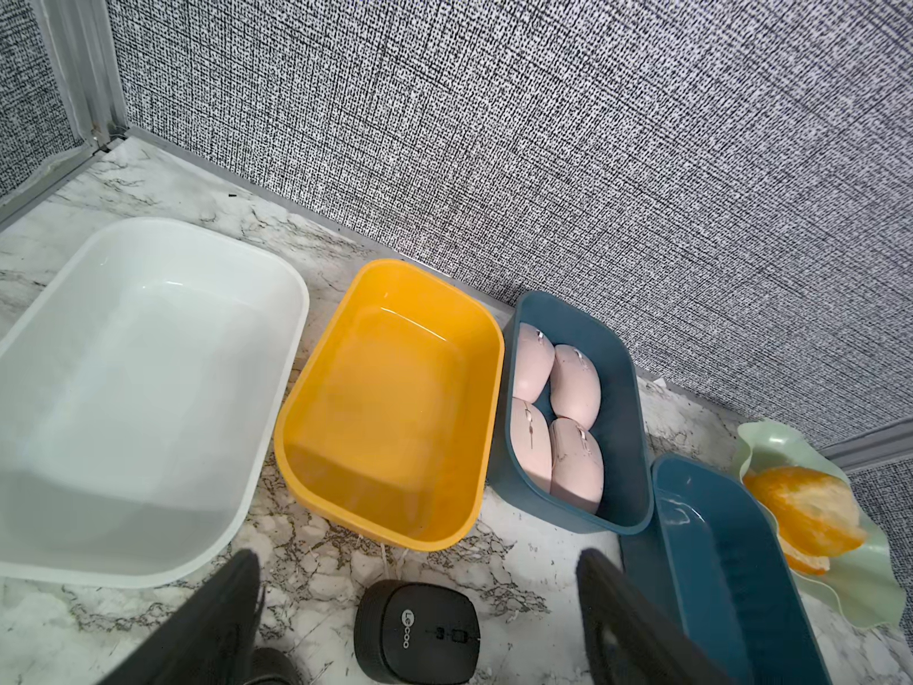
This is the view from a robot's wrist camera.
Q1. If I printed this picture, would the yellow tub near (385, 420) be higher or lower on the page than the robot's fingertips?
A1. higher

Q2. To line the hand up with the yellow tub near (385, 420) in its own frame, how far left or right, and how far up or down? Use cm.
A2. 2.3 left and 13.1 down

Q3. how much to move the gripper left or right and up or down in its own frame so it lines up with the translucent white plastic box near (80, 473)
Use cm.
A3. 22.4 left and 9.9 down

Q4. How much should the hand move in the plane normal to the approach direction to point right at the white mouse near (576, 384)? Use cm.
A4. 18.8 right and 14.1 down

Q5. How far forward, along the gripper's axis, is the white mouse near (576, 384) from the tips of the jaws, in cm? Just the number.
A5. 30.9

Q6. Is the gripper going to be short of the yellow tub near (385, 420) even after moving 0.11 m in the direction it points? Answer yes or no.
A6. yes

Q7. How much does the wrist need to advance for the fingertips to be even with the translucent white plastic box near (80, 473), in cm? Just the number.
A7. 13.4

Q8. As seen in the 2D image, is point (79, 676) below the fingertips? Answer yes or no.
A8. yes

